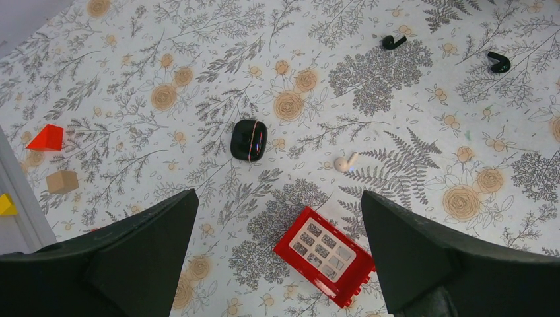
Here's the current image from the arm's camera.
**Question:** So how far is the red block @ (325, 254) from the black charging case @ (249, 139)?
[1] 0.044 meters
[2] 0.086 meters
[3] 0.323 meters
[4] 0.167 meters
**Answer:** 4

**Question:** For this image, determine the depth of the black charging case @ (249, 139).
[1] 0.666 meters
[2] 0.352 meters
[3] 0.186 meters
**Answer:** 2

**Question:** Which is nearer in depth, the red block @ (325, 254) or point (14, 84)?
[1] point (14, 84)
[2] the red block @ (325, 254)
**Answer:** 2

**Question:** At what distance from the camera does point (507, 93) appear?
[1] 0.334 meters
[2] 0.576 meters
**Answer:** 1

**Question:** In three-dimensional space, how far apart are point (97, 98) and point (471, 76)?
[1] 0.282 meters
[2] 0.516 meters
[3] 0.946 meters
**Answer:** 2

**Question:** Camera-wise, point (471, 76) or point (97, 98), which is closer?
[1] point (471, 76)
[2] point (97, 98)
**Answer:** 1

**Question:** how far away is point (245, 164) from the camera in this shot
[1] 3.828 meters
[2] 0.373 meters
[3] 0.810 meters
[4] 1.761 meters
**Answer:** 2

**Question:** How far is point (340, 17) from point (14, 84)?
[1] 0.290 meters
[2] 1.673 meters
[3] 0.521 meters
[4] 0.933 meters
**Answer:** 3

